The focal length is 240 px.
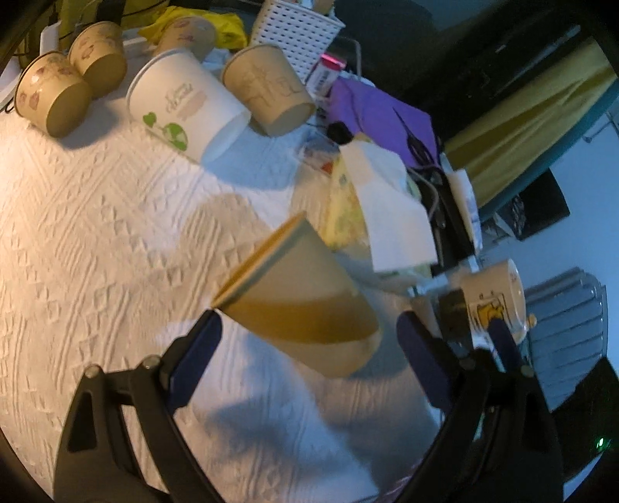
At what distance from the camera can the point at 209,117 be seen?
0.414ft

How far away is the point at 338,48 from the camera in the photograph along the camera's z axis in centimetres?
46.4

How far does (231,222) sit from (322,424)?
6.33 inches

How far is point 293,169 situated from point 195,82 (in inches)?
4.71

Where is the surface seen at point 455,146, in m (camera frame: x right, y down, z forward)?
(0.543, -0.380, 0.683)

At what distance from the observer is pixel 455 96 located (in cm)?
57.8

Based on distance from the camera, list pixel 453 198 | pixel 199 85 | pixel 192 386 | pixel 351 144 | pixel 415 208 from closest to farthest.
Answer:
1. pixel 192 386
2. pixel 199 85
3. pixel 415 208
4. pixel 351 144
5. pixel 453 198

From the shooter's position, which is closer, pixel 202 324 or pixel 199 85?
pixel 202 324

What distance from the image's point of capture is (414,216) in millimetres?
161

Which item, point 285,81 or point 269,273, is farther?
point 285,81

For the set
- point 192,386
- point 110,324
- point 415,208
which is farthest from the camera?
point 415,208

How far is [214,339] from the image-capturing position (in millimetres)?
102

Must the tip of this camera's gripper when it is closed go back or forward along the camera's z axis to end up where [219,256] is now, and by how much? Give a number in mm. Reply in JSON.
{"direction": "forward", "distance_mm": 19}

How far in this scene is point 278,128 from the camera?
0.20 metres

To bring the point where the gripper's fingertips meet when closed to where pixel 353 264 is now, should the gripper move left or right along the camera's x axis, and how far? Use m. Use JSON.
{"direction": "right", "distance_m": 0.034}

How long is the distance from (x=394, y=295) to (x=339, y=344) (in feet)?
0.39

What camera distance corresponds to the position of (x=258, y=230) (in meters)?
0.17

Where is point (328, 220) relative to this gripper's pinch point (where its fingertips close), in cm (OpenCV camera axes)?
(1.7, -5.9, 6.1)

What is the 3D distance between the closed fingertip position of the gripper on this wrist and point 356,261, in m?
0.06

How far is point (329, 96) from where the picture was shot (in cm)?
29.0

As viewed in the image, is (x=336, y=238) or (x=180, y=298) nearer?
(x=180, y=298)

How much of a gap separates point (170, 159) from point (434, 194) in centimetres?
28.0

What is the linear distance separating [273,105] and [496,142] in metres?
0.84

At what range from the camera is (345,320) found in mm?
112

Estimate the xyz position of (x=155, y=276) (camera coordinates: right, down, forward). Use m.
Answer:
(-0.094, 0.016, 0.123)

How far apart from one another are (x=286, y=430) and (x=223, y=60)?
15.30 inches

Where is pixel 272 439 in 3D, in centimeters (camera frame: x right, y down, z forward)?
(-2.3, 12.4, 11.7)
